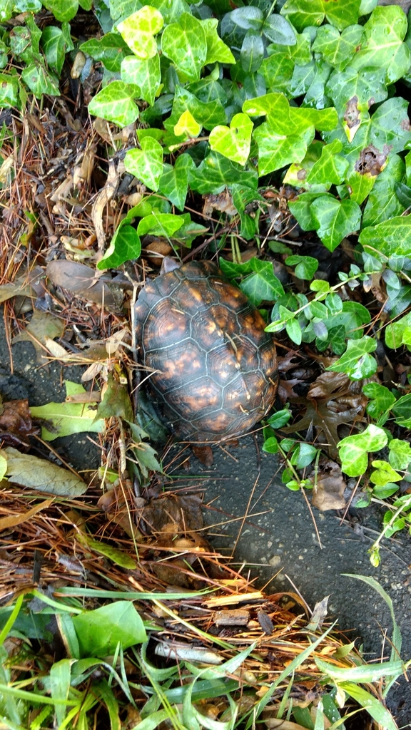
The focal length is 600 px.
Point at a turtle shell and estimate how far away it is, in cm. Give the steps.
Pixel: (205, 353)
Edges: (178, 269), (232, 435)
Size in the image = sqrt((232 - 178)^2 + (435 - 269)^2) = 175 px
Real size ≈ 13.8 cm
Distance from the camera = focal length * real size / size in the image = 600 * 13.8 / 175 = 47.3 cm
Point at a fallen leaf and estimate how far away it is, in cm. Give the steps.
Pixel: (330, 408)
Edges: (292, 433), (350, 381)
Size in the image = sqrt((350 - 292)^2 + (433 - 381)^2) = 78 px
Real size ≈ 6.5 cm
Distance from the camera = focal length * real size / size in the image = 600 * 6.5 / 78 = 50.0 cm
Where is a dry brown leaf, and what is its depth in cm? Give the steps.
Pixel: (84, 282)
Edges: (47, 265), (122, 300)
Size in the image = sqrt((122 - 47)^2 + (300 - 265)^2) = 83 px
Real size ≈ 6.7 cm
Distance from the camera = focal length * real size / size in the image = 600 * 6.7 / 83 = 48.4 cm
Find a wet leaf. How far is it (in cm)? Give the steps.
Pixel: (109, 629)
Edges: (77, 636), (141, 620)
Size in the image = sqrt((141 - 77)^2 + (636 - 620)^2) = 66 px
Real size ≈ 4.6 cm
Distance from the camera = focal length * real size / size in the image = 600 * 4.6 / 66 = 41.8 cm
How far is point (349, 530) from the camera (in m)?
0.506
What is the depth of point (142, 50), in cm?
37.3
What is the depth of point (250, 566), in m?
0.499
